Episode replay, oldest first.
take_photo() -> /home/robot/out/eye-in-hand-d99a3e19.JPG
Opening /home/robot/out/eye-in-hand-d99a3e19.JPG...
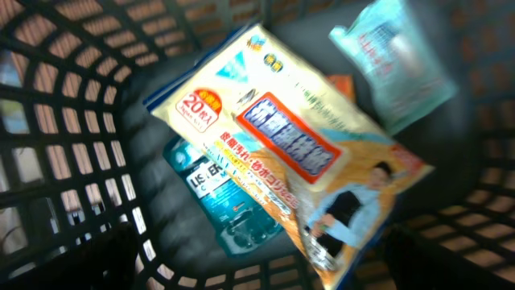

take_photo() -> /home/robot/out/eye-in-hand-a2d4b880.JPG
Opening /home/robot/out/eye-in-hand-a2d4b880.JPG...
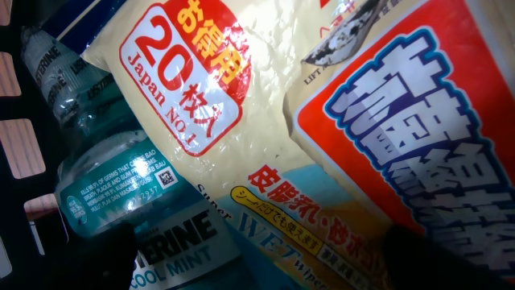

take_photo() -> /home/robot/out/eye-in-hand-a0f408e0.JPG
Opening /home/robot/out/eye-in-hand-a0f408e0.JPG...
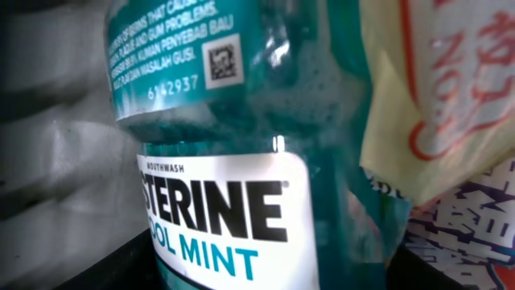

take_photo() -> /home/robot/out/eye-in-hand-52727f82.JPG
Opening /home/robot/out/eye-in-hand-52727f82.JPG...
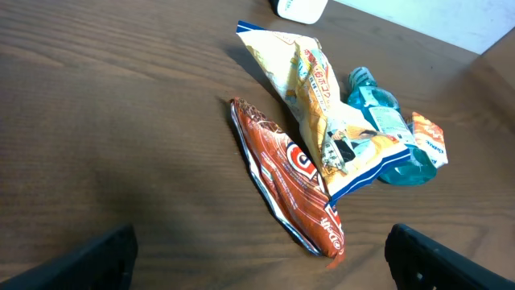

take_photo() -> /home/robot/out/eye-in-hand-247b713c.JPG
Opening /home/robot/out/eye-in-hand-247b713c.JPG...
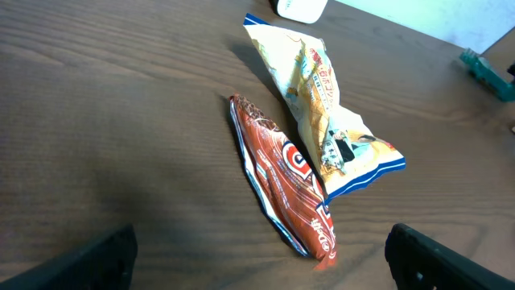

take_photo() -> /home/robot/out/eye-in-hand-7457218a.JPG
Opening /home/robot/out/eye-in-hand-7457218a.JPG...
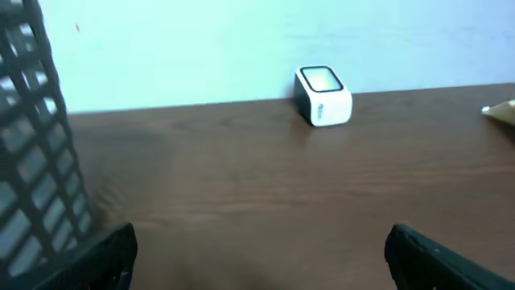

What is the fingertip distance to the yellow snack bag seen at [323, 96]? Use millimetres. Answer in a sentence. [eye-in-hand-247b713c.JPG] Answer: The fingertips are 178 mm from the yellow snack bag seen at [323, 96].
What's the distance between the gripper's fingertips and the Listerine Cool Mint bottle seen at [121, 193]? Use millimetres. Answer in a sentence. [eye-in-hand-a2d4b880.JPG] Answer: I'd put it at 48 mm.
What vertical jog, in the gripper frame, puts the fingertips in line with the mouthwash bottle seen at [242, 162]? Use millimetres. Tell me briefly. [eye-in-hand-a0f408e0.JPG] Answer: 46 mm up relative to the gripper axis.
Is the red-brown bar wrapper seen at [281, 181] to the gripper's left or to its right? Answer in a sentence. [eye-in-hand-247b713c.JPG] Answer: I'd say right.
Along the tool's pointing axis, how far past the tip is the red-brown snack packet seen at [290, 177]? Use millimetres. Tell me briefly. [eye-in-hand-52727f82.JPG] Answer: Around 115 mm to go.
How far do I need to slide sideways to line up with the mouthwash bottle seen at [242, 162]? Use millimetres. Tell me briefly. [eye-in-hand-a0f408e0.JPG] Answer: 2 mm to the left, more or less.
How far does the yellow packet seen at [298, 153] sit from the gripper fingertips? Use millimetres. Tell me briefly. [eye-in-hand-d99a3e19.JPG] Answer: Approximately 118 mm.
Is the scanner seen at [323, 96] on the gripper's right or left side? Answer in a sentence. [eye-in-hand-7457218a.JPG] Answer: For the scanner seen at [323, 96], it's right.
